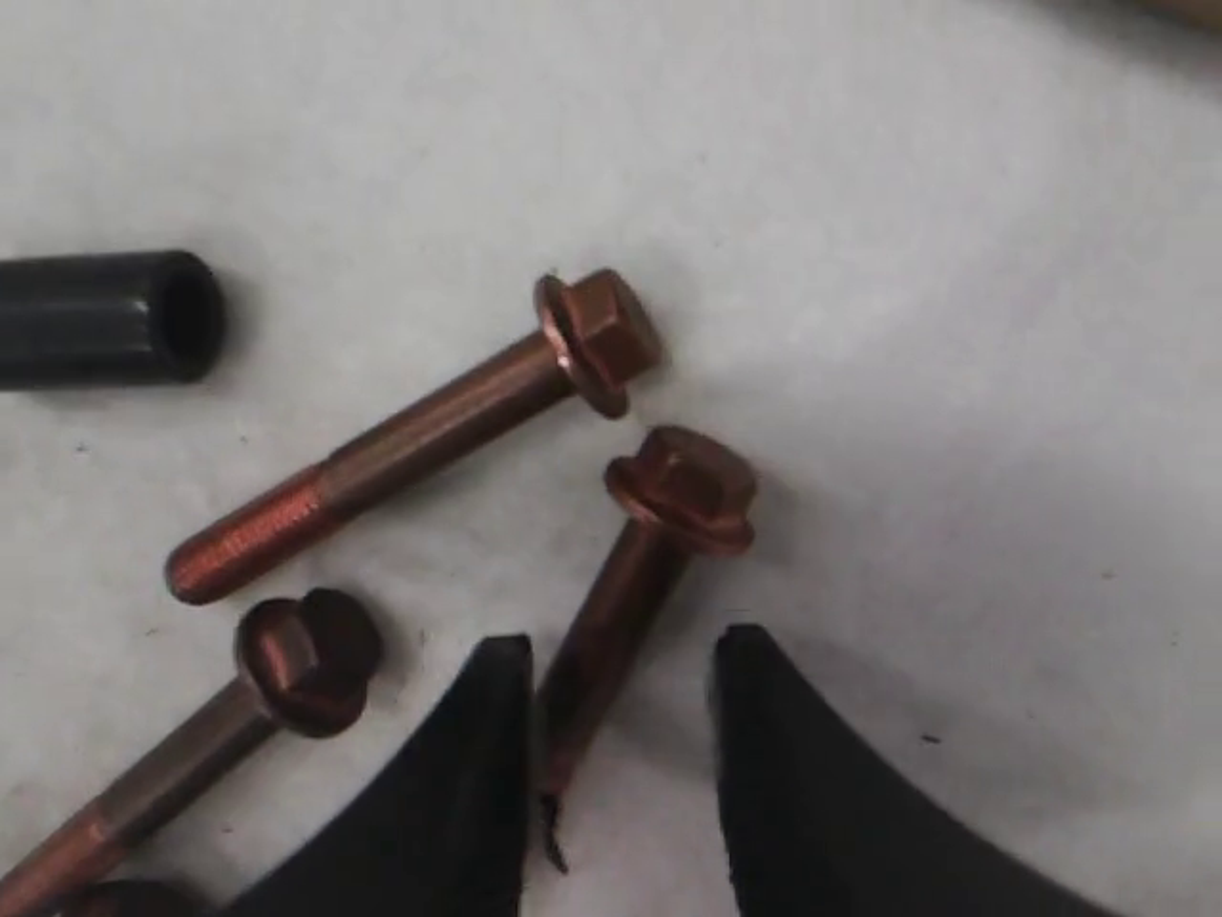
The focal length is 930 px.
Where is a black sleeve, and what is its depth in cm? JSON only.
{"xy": [105, 316], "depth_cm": 11.0}
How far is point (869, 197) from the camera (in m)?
0.114
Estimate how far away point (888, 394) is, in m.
0.117
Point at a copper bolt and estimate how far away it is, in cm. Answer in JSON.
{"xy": [682, 490], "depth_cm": 11.3}
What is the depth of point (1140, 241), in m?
0.112
